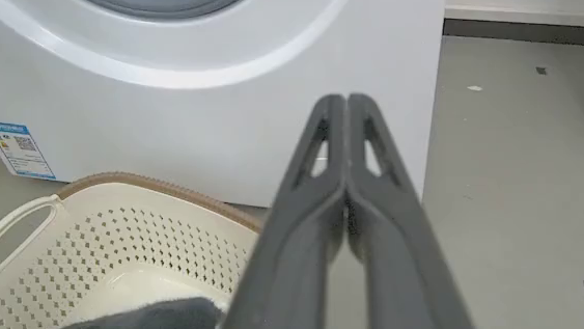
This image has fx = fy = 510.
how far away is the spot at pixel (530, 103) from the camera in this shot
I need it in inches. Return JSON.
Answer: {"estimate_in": 33.9}
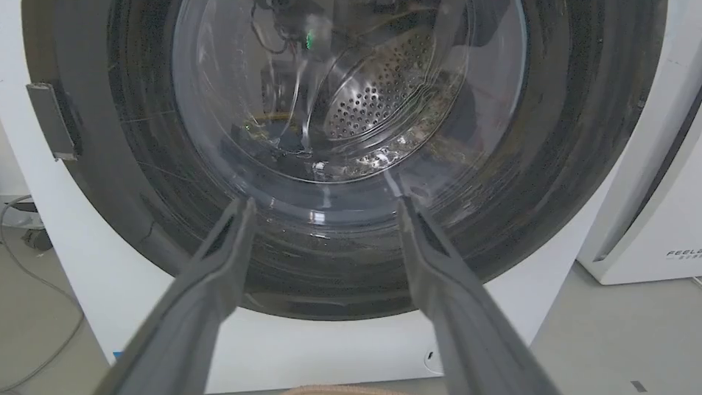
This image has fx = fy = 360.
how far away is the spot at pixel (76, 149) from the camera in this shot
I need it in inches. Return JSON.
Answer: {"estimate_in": 10.5}
